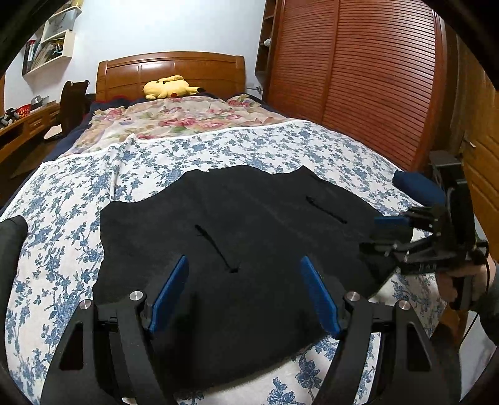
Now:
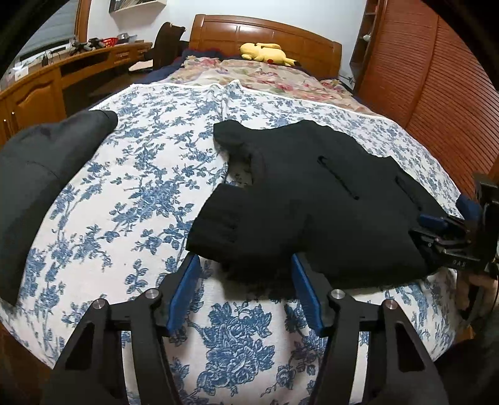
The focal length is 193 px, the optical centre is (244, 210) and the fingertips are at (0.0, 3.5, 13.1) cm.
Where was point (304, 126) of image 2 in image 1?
[185, 182]
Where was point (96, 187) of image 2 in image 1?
[25, 309]
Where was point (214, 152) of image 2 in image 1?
[103, 247]
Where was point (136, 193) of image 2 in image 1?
[53, 312]
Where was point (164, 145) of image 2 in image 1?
[64, 249]
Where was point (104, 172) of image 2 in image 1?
[27, 289]
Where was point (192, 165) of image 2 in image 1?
[87, 268]
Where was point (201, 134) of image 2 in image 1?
[91, 226]
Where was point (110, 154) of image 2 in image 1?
[27, 268]
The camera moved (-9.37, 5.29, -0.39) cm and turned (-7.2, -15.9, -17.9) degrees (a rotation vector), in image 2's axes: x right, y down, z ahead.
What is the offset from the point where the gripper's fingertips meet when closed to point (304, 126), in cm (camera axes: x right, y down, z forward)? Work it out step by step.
Same point in image 1: (185, 182)
Lens distortion: too large to triangulate
Depth ≈ 29.8 cm
Right of the camera ≈ 10.3 cm
Down from the camera ≈ -14.4 cm
Offset = (right, down, depth) - fingertips = (10.3, -14.4, 29.8) - (0.0, 3.5, 13.1) = (10.3, -17.9, 16.7) cm
Between the fingers? no
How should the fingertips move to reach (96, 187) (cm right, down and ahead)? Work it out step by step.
Same point in image 1: (25, 309)
Lens distortion: too large to triangulate
Depth ≈ 18.4 cm
Right of the camera ≈ -18.2 cm
Down from the camera ≈ -2.9 cm
Offset = (right, down, depth) - fingertips = (-18.2, -2.9, 18.4) - (0.0, 3.5, 13.1) = (-18.2, -6.4, 5.3) cm
Between the fingers? no
